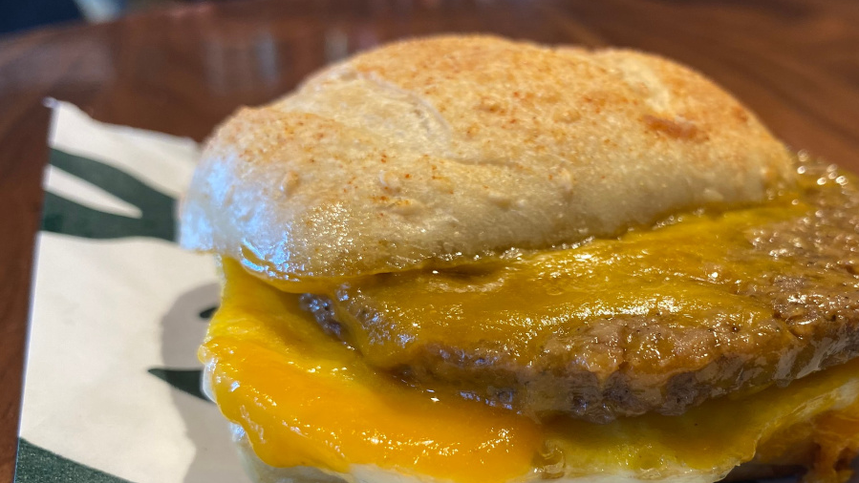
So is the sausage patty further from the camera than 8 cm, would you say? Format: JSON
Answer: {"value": true}
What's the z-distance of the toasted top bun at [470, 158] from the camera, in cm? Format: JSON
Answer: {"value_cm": 15.7}
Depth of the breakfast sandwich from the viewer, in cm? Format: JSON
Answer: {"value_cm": 15.0}
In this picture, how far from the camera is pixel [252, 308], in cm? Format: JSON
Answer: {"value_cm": 15.5}
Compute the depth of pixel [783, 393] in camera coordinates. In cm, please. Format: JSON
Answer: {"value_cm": 15.2}
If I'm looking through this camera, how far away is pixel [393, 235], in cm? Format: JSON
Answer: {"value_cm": 14.8}
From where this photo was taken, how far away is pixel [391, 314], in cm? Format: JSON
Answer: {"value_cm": 14.3}
